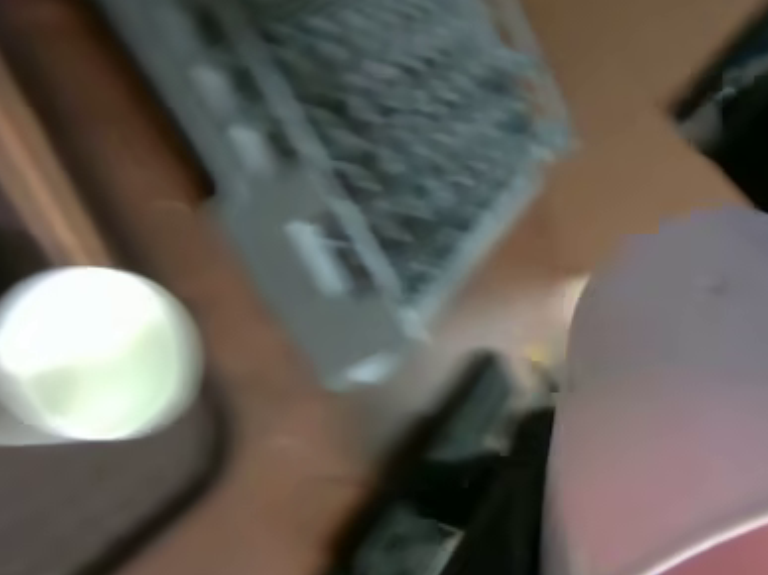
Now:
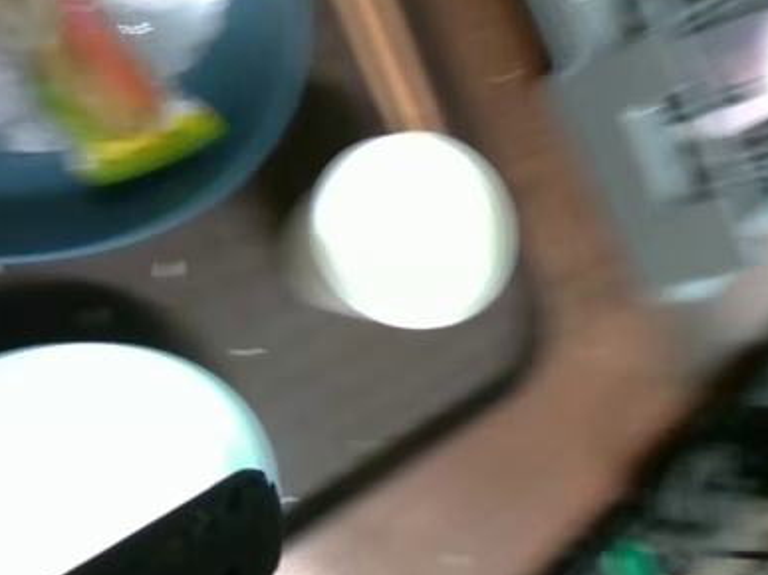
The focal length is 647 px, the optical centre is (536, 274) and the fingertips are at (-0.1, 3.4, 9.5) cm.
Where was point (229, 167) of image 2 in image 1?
out of view
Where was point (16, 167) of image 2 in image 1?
out of view
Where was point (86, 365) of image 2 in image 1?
out of view
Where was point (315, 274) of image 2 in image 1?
out of view
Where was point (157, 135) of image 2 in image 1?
out of view
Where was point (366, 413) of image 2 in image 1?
[44, 546]
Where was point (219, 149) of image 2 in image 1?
out of view
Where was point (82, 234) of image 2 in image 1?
out of view
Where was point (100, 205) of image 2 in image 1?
out of view
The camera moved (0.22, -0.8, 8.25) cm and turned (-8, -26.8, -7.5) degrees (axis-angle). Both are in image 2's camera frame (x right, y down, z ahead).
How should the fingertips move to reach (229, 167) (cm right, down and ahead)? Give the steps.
In image 1: out of view, so can't triangulate
Depth by eye ≈ 24.1 cm
Right of the camera = (x − centre x) × depth ÷ focal length = (229 − 536) × 24.1 ÷ 647 = -11.4 cm
Down from the camera = (y − centre y) × depth ÷ focal length = (167 − 274) × 24.1 ÷ 647 = -4.0 cm
Offset = (right, down, depth) − fingertips = (-11.4, -4.0, 24.1) − (-0.1, 3.4, 9.5) = (-11.3, -7.4, 14.6) cm
If I closed now, would that point be between the fingertips? no
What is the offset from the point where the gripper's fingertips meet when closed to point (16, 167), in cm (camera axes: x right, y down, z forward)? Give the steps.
In image 1: out of view, so can't triangulate
Depth by eye ≈ 23.8 cm
Right of the camera ≈ -19.4 cm
Down from the camera ≈ -4.0 cm
Offset = (right, down, depth) − fingertips = (-19.4, -4.0, 23.8) − (-0.1, 3.4, 9.5) = (-19.3, -7.4, 14.3) cm
If I closed now, would that point be between the fingertips? no
